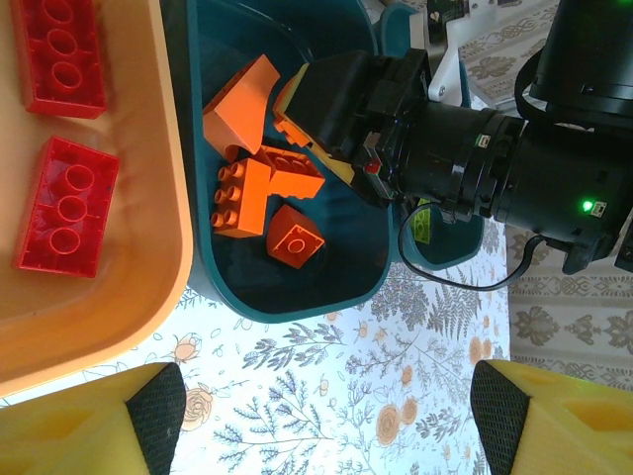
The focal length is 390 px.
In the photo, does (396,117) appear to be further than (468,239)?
No

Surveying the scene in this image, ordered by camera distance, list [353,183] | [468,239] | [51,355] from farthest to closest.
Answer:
[468,239], [353,183], [51,355]

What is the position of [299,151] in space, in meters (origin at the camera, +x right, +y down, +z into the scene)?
(-0.017, -0.072, 0.321)

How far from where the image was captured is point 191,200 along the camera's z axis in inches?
7.60

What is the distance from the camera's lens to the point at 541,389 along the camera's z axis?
0.237ft

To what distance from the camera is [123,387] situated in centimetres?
7.7

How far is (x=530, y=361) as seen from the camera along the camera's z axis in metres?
0.672

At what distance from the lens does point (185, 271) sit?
0.594ft

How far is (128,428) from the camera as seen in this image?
6.9cm

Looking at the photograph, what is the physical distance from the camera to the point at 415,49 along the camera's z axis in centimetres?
20.2

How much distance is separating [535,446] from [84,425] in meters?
0.078

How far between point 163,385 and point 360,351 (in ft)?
0.994

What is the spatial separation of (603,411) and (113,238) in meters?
0.221

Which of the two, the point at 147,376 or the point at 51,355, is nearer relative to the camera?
the point at 147,376

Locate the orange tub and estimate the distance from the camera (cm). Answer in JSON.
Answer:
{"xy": [130, 308], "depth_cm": 17.8}

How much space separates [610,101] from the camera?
16.0 cm

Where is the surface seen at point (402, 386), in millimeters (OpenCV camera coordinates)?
(88, 159, 411)

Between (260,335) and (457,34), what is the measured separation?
23.9 cm
